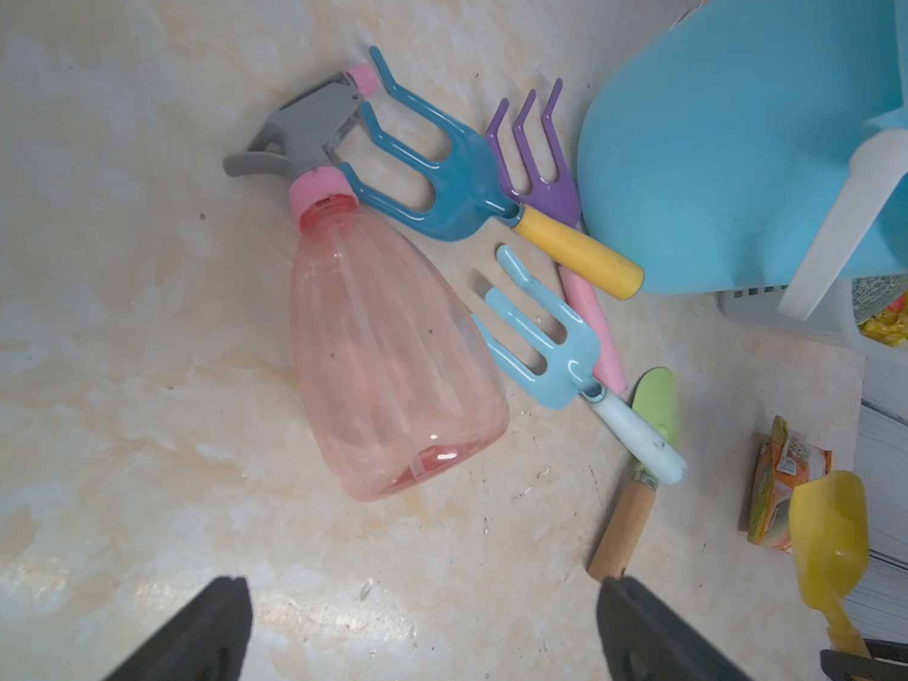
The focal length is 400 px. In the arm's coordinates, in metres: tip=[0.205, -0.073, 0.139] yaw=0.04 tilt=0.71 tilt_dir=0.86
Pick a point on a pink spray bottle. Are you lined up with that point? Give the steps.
Pink spray bottle: pixel (400, 381)
Where the gripper would land if lowered vertically: (283, 470)
Offset right in the picture ≈ 0.024 m
Offset up in the picture ≈ 0.043 m
Picture right, in the arm's axes = (cos(yaw), sin(yaw)) = (cos(0.04), sin(0.04)) = (0.999, 0.040)
Picture up, in the arm's axes = (-sin(yaw), cos(yaw)) = (-0.040, 0.999)
Move = offset right × picture right + offset up × picture up = 0.024 × (0.999, 0.040) + 0.043 × (-0.040, 0.999) = (0.022, 0.044) m
Target = tip + move = (0.205, -0.073) + (0.022, 0.044) = (0.227, -0.029) m
Length of the move = √(0.022² + 0.044²) = 0.049 m
Lined up (within 0.02 m)? 0.049 ≥ 0.02, so no
